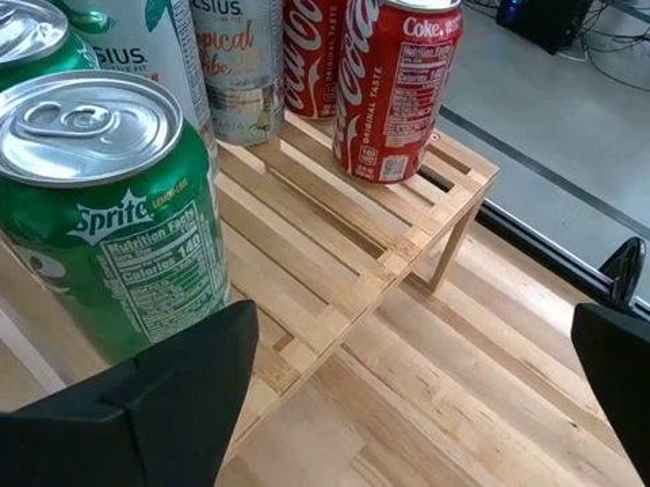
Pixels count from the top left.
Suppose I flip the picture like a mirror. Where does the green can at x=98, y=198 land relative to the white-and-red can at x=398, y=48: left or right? right
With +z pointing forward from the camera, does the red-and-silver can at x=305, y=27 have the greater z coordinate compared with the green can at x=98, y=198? yes
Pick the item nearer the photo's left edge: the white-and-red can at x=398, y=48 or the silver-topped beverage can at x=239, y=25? the silver-topped beverage can
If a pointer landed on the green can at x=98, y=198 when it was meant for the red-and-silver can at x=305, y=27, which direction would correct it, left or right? right
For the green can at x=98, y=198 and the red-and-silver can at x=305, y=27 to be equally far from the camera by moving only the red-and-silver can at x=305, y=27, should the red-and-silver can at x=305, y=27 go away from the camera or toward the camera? toward the camera
